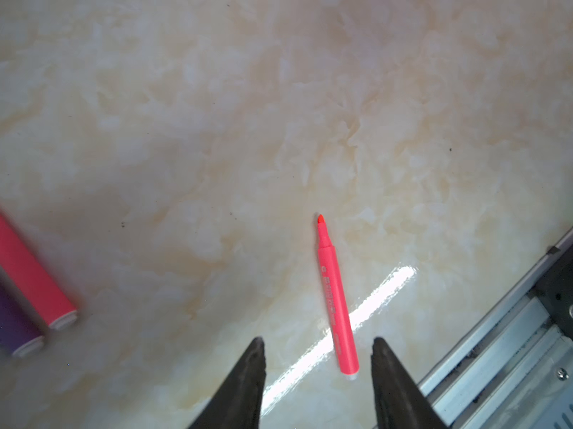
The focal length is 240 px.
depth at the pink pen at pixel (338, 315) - 19.5 cm
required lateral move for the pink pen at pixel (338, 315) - Right
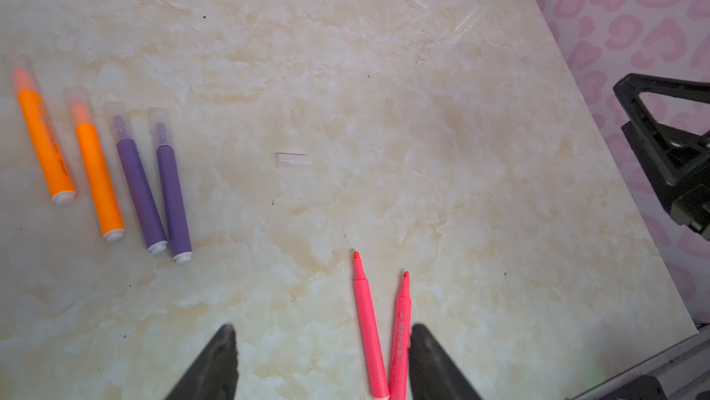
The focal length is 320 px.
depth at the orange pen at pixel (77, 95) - 29.7 cm
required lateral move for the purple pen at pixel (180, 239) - Left
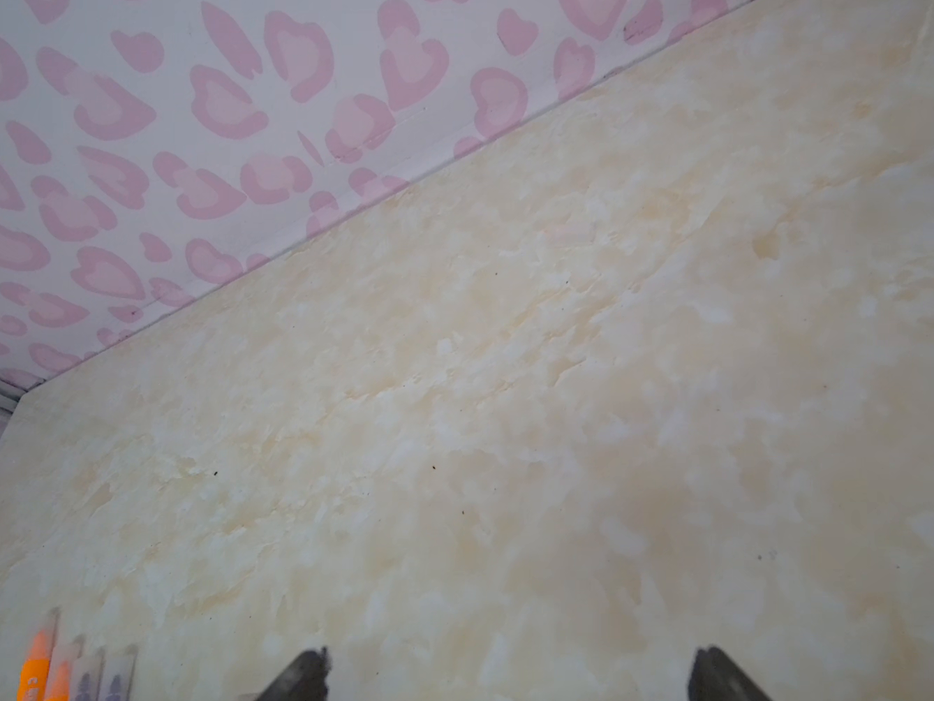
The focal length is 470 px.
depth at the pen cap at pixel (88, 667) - 34.8 cm
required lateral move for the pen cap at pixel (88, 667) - Left
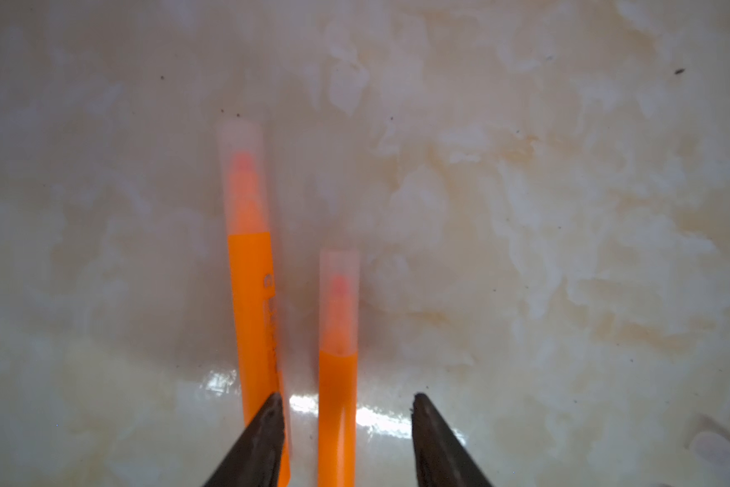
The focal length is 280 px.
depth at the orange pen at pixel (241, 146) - 10.5 cm
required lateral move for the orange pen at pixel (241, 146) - Left
